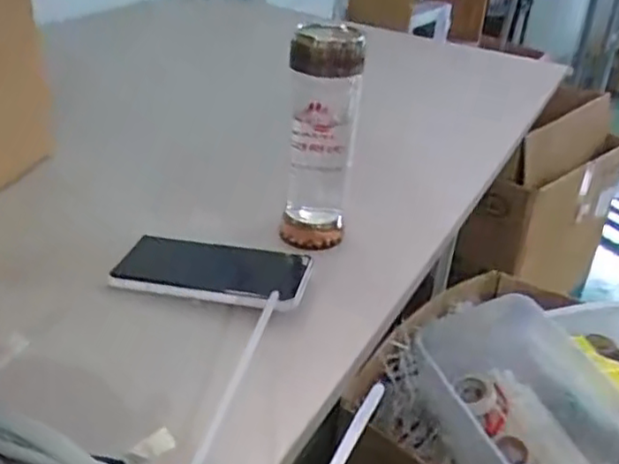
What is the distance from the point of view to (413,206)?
192.5 cm

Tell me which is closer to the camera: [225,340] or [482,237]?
[225,340]

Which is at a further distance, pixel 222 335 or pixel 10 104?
pixel 10 104

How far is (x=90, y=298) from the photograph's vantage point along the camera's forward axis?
52.8 cm

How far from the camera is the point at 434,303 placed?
43.70 inches

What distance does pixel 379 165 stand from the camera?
1.701m

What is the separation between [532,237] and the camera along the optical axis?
5.503ft

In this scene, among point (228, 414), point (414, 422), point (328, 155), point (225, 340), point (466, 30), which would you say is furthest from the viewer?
point (466, 30)

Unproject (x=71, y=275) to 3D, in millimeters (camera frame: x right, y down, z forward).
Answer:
(-202, 37, 556)

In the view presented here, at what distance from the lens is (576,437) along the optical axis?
34.42 inches

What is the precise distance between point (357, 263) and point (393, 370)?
1.393 ft

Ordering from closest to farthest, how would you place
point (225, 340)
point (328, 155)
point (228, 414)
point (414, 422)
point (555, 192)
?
point (228, 414) < point (225, 340) < point (328, 155) < point (414, 422) < point (555, 192)

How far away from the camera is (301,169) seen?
0.627 m

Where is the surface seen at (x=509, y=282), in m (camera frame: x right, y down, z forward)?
(0.368, 0.094, 1.206)

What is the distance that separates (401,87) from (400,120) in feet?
0.422

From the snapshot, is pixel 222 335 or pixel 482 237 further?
pixel 482 237

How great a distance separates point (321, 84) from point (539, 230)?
1252mm

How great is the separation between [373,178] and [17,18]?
1197 millimetres

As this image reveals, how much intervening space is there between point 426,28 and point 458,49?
37.37 inches

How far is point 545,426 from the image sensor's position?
0.871 meters

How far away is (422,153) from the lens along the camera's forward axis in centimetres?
167.1

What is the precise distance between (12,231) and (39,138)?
11.1 cm

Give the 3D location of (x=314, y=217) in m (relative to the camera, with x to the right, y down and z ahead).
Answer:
(0.005, -0.014, 0.620)
